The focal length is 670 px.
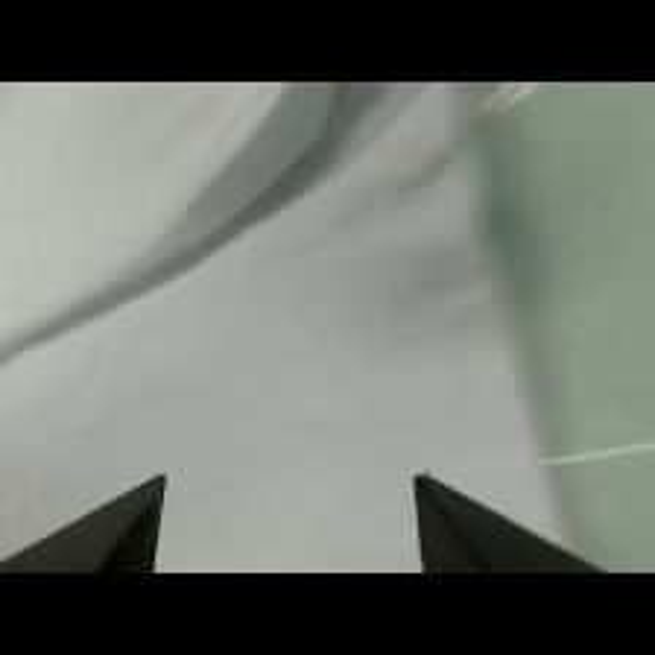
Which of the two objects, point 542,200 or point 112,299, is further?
point 112,299

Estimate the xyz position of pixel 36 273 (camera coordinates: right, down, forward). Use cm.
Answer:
(-14.5, -5.3, 39.3)

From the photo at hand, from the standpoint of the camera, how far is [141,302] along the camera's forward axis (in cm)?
34.4

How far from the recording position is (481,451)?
248 millimetres

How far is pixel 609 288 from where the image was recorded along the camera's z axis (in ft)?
0.670

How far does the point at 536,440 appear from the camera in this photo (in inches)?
9.19

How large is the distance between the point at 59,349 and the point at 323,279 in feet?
0.660

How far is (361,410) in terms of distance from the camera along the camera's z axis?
27.7 centimetres

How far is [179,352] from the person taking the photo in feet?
1.106

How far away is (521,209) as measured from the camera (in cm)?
21.4

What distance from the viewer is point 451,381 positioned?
9.74 inches

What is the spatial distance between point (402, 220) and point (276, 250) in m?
0.061

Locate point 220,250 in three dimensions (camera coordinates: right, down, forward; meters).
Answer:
(-0.029, -0.051, 0.301)

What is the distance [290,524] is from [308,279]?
12.3 cm

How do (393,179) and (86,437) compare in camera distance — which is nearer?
(393,179)

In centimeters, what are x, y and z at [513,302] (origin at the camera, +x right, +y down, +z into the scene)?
(7.6, -2.0, 22.4)

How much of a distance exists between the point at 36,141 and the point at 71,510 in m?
0.235

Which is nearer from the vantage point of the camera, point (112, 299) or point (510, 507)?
point (510, 507)

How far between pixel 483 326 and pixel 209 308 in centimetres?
13.4

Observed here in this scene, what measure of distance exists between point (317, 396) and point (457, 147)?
0.118 metres

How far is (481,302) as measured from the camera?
0.759 feet
